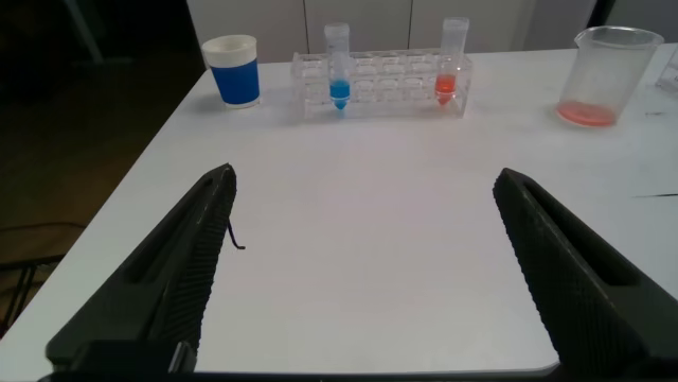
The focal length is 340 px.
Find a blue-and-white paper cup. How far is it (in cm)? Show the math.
Position in the image: (229, 51)
Opposite edges: (228, 35), (233, 107)
Apparent size = √((233 − 228)² + (107 − 35)²) = 72 px
Physical size ≈ 10.7 cm
Distance = focal length × physical size ÷ apparent size = 340 × 10.7 ÷ 72 = 50.5 cm
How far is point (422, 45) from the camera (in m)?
1.31
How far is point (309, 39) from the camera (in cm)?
132.4
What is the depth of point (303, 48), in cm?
134.4
